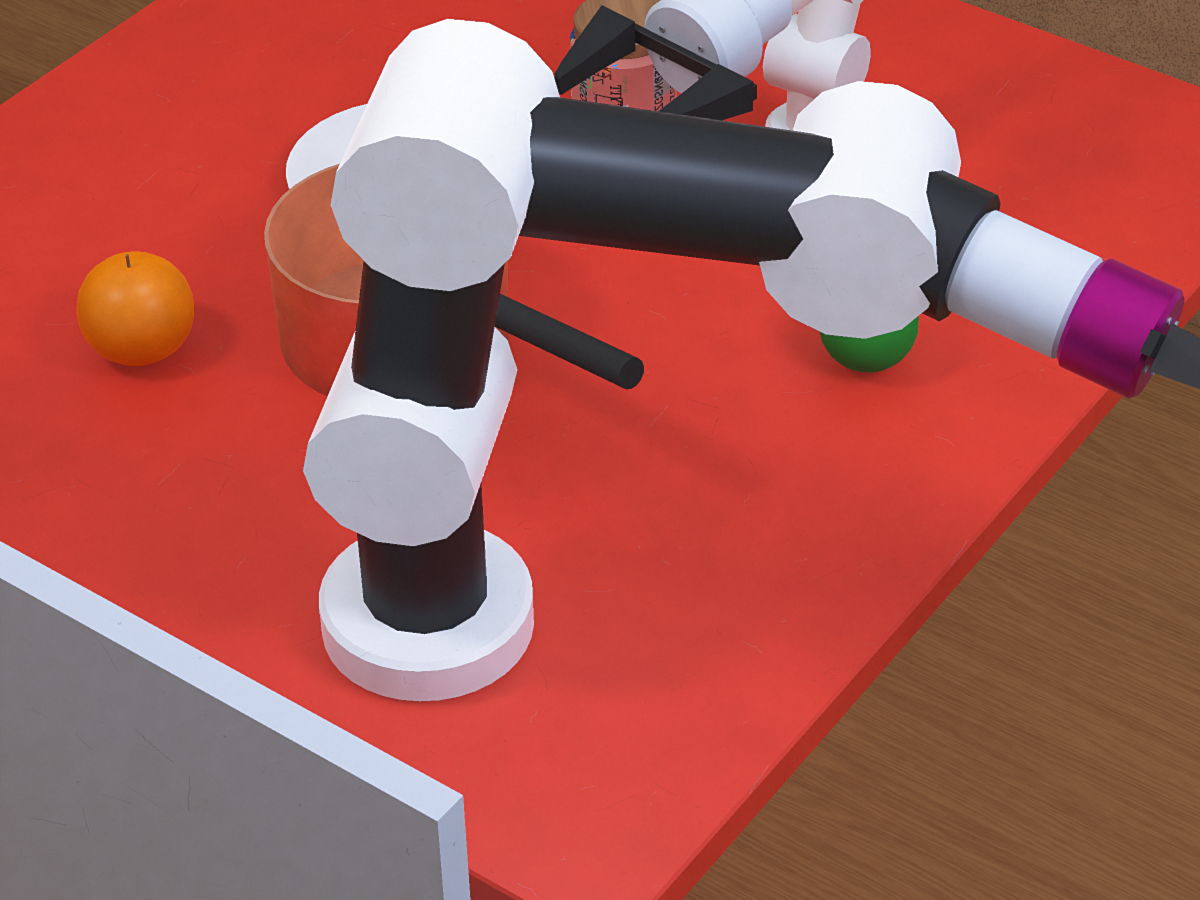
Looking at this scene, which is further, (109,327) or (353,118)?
(353,118)

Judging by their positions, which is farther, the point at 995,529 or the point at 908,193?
the point at 995,529

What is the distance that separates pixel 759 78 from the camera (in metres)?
2.282

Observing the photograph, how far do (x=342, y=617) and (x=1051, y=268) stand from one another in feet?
1.645

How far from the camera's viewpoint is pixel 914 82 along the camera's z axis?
7.464ft

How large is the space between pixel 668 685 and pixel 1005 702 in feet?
3.460

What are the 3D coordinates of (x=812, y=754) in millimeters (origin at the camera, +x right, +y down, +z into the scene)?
(204, 292, 2731)

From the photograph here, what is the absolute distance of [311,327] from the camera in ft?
6.432

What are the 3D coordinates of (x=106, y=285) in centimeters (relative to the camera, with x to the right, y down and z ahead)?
(-34.4, -11.5, 198.1)

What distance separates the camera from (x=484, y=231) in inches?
60.19

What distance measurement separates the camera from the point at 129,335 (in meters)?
1.980

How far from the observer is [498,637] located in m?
1.774

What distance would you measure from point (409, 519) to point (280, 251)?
0.402 m

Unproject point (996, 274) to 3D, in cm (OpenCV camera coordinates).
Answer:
(22.4, -9.9, 160.6)

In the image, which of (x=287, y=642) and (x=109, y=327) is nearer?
(x=287, y=642)

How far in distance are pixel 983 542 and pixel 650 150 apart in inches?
18.09

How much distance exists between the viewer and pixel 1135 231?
2.127 meters

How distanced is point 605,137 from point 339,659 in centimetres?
41.2

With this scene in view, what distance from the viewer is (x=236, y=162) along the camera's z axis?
2208 millimetres

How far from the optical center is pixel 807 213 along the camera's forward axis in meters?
1.603

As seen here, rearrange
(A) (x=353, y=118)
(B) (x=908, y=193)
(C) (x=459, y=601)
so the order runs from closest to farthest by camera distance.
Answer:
(B) (x=908, y=193)
(C) (x=459, y=601)
(A) (x=353, y=118)

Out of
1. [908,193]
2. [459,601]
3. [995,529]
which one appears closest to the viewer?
[908,193]

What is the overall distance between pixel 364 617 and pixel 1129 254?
67.5 cm
